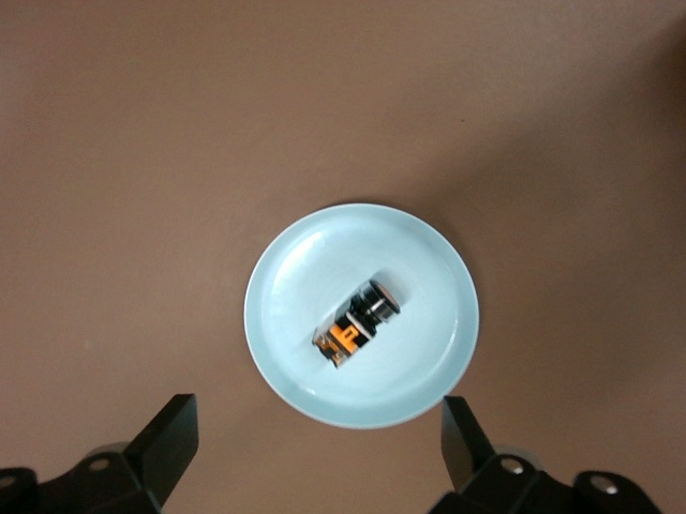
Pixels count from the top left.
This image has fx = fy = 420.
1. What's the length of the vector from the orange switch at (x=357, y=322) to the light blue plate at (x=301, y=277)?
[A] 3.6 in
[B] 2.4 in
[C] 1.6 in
B
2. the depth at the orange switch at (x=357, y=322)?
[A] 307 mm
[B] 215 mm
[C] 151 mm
A
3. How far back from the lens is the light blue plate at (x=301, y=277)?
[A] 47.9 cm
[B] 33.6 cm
B
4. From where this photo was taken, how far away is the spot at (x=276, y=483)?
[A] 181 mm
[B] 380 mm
B
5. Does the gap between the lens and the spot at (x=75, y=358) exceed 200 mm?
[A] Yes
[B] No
A
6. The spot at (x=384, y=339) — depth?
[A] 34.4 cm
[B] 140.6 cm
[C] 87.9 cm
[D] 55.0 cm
A
